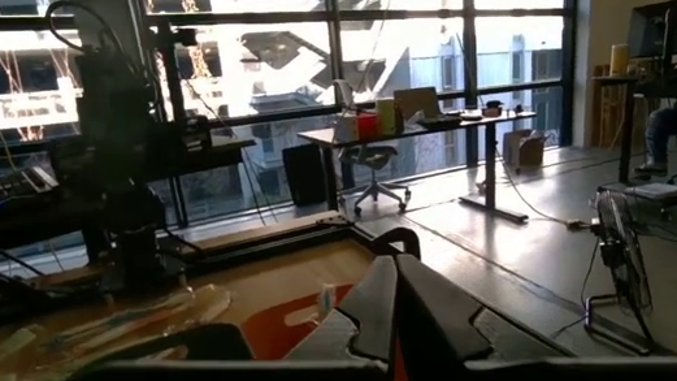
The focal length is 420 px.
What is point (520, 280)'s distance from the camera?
7.441ft

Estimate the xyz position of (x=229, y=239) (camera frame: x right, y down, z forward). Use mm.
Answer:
(-208, 95, 817)

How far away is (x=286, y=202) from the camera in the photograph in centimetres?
378.5

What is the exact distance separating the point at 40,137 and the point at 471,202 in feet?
10.776

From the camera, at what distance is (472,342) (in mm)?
62

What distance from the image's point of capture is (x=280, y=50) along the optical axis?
3571mm

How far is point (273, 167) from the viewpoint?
371.9 cm

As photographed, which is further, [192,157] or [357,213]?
[357,213]

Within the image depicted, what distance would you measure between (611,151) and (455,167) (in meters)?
1.959

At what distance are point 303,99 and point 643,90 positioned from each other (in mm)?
2640

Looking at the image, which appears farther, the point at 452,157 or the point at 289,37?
the point at 452,157

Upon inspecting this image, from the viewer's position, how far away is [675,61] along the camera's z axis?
9.600 ft

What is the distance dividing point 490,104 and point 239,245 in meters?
2.748

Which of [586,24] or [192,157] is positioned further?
[586,24]

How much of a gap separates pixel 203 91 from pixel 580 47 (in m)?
4.126

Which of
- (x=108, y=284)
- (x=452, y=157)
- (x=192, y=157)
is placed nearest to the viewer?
(x=192, y=157)

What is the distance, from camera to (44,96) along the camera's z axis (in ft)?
9.940

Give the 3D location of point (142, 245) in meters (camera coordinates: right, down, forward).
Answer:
(-0.311, 0.087, 0.684)

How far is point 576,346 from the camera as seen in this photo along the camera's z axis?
1.685 m

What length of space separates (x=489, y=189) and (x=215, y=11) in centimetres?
257.9

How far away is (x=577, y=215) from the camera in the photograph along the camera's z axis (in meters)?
3.064

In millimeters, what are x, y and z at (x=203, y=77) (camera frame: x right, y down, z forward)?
(-1066, -895, 3409)

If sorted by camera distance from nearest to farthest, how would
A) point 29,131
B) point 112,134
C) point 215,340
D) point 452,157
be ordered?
point 215,340, point 112,134, point 29,131, point 452,157
